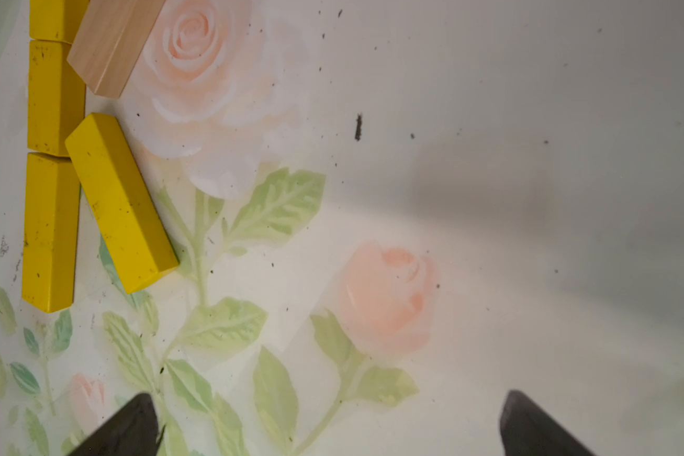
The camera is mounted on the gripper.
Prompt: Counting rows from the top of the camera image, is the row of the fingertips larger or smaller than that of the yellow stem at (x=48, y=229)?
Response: larger

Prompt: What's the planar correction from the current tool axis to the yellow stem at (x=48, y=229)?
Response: left: 173 mm; down: 22 mm

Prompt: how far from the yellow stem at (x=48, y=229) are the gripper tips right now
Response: about 214 mm

